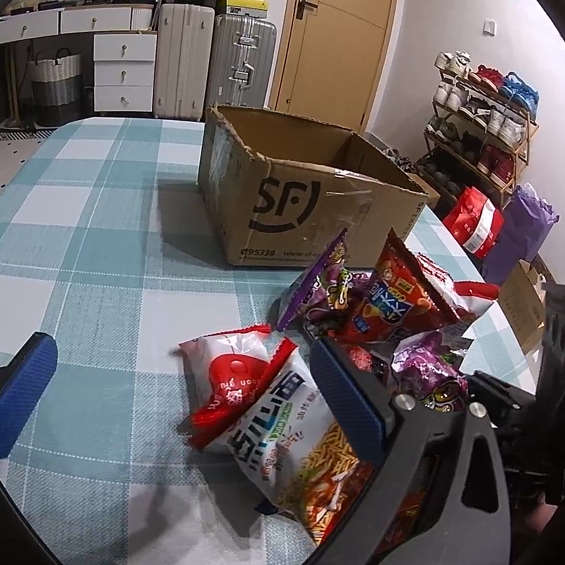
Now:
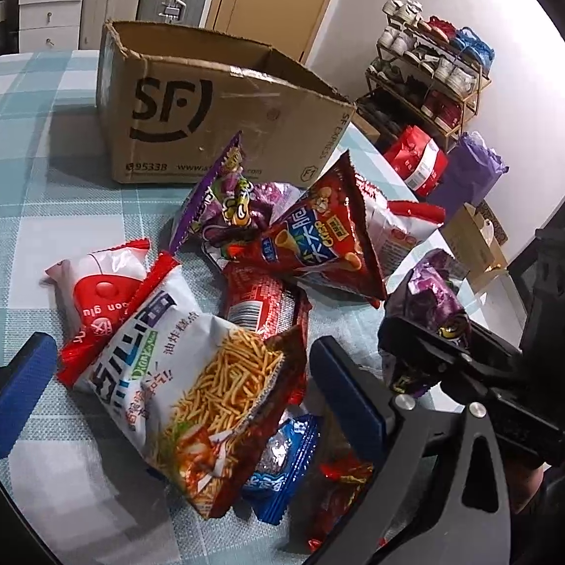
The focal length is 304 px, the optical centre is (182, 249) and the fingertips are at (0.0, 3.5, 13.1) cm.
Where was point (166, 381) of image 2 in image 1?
[298, 440]
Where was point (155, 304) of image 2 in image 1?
[287, 382]
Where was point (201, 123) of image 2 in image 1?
[308, 217]
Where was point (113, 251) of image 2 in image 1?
[242, 334]
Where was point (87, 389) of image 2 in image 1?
[222, 450]
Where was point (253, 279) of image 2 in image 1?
[349, 354]
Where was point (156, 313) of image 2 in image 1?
[289, 389]
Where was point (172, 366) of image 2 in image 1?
[302, 428]
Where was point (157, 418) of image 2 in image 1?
[289, 468]
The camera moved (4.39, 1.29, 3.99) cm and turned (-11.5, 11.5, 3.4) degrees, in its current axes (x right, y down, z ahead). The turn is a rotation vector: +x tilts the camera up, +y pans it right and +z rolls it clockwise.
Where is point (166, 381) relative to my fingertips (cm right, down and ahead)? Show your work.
In image 1: (298, 440)
Lens distortion: too large to triangulate
Depth by eye ≈ 11.6 cm
Right of the camera ≈ -0.7 cm
Down from the camera ≈ 5.4 cm
From the fingertips = (right, down, depth) − fingertips = (-0.7, 5.4, 11.6) − (0.0, 3.5, 13.1) = (-0.7, 1.9, -1.5) cm
Is that point where the fingertips would close? maybe
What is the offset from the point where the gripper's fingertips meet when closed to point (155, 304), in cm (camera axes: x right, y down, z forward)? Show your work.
In image 1: (287, 382)
Lens distortion: too large to triangulate
Depth by eye ≈ 13.8 cm
Right of the camera = (x − centre x) × depth / focal length = (155 − 182) × 13.8 / 304 = -1.2 cm
Down from the camera = (y − centre y) × depth / focal length = (304 − 249) × 13.8 / 304 = 2.5 cm
From the fingertips = (right, down, depth) − fingertips = (-1.2, 2.5, 13.8) − (0.0, 3.5, 13.1) = (-1.2, -1.0, 0.7) cm
Is that point where the fingertips would close? maybe
